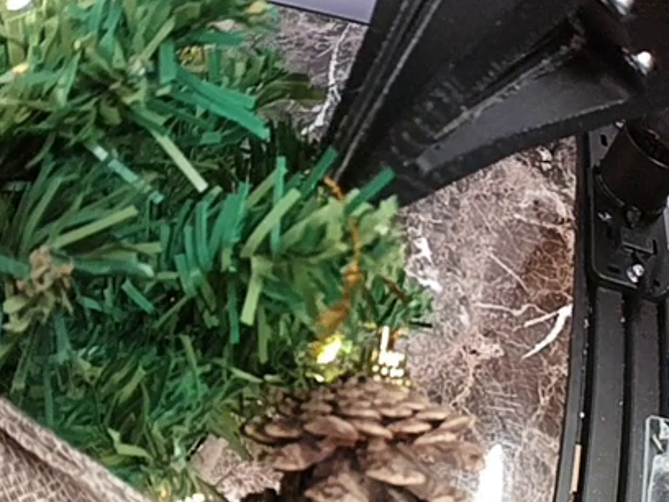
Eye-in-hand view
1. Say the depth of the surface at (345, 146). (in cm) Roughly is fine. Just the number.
10
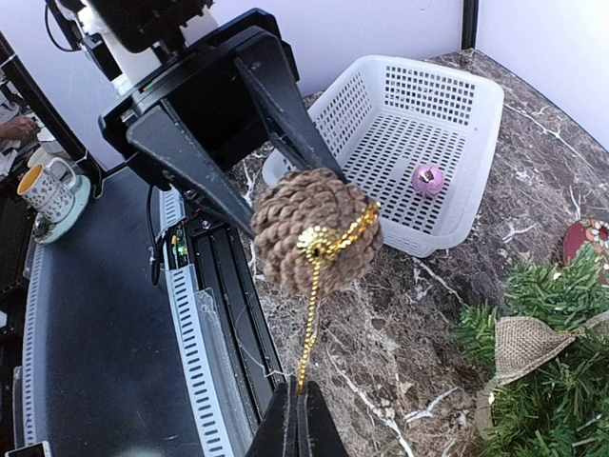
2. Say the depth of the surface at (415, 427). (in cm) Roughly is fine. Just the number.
30
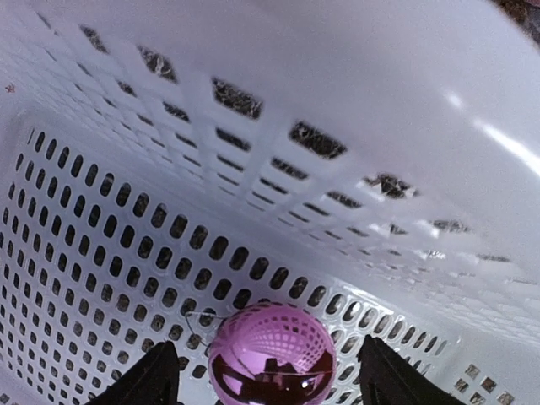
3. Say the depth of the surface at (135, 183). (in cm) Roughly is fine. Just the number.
11
